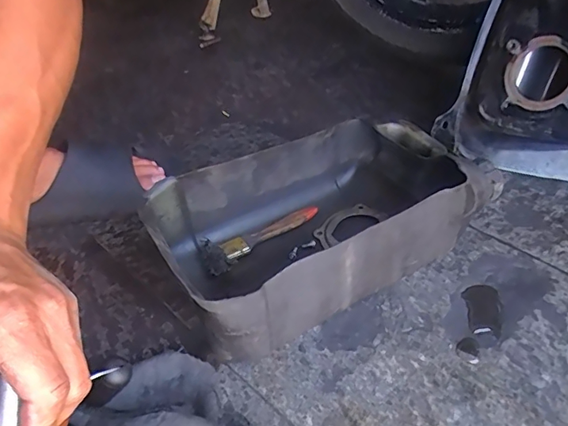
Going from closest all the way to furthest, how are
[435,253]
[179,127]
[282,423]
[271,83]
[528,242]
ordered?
1. [282,423]
2. [435,253]
3. [528,242]
4. [179,127]
5. [271,83]

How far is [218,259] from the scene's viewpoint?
476 mm

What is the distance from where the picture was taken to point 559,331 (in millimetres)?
413

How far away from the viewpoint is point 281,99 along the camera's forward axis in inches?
29.93

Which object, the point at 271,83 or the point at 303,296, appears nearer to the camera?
the point at 303,296

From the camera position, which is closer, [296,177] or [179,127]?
[296,177]

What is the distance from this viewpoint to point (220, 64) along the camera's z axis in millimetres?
891

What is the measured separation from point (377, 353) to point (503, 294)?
0.144m

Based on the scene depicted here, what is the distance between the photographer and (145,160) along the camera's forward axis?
598 mm

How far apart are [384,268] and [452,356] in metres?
0.094

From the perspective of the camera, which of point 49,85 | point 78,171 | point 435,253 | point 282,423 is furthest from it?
point 78,171

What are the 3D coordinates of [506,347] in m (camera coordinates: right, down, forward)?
(0.195, 0.118, 0.404)

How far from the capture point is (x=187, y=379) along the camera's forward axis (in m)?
0.388

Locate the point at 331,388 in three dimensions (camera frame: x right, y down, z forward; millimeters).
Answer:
(40, 147, 386)

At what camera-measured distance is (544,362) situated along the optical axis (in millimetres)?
393

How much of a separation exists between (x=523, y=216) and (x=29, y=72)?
0.506 meters

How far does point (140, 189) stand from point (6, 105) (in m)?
0.253

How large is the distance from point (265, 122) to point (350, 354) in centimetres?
41.2

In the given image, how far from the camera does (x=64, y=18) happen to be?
343 mm

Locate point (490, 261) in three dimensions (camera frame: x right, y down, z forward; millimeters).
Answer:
(215, 51, 479)

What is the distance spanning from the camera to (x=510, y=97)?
20.36 inches

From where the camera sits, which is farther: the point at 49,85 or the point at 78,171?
the point at 78,171

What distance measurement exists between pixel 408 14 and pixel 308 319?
1.844 feet
